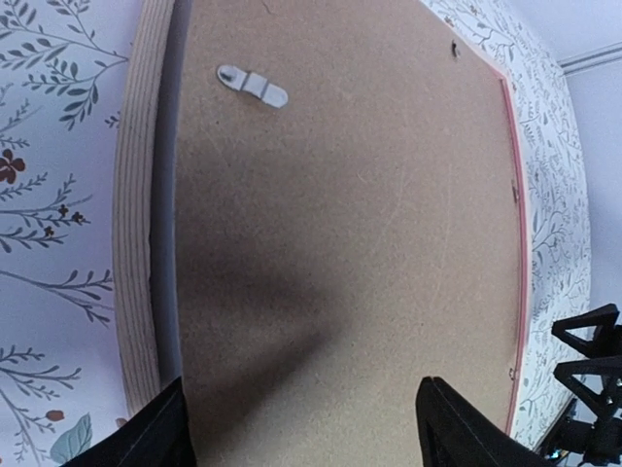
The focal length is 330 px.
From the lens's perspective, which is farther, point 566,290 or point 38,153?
point 566,290

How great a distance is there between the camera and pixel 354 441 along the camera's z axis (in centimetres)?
15.0

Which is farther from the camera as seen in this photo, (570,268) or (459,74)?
(570,268)

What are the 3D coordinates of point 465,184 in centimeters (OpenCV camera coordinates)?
(11.6, -3.3, 22.4)

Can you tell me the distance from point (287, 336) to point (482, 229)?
186mm

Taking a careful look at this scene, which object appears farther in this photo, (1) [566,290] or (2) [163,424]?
(1) [566,290]

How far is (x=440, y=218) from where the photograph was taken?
0.661 feet

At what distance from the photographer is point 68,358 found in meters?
0.102

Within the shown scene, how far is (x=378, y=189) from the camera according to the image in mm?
169

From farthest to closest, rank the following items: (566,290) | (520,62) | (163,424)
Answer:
(566,290) → (520,62) → (163,424)

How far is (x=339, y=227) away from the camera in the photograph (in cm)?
15.3

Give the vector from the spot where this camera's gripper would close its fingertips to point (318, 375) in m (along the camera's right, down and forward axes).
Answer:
(0.004, 0.014, 0.046)

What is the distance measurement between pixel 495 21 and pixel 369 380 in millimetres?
448

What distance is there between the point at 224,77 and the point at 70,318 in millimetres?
116

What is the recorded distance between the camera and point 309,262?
0.142m

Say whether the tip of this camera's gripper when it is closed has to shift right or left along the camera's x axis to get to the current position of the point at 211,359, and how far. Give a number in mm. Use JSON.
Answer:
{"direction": "left", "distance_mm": 36}

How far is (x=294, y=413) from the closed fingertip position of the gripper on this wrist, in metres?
0.047

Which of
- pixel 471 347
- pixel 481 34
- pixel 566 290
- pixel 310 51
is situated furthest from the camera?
pixel 566 290

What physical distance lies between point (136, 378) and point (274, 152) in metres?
0.112

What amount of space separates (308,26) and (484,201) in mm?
188

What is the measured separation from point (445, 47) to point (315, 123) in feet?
0.562

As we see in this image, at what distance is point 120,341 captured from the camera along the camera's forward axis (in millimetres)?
114

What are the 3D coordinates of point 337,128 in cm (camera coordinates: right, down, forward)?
(1.4, -4.9, 15.6)

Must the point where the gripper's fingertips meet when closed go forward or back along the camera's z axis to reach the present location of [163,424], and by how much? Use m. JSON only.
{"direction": "back", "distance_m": 0.026}

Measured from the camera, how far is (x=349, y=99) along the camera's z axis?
0.162 metres

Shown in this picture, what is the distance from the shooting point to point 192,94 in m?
0.116

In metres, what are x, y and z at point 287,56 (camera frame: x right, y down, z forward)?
(-0.010, -0.081, 0.142)
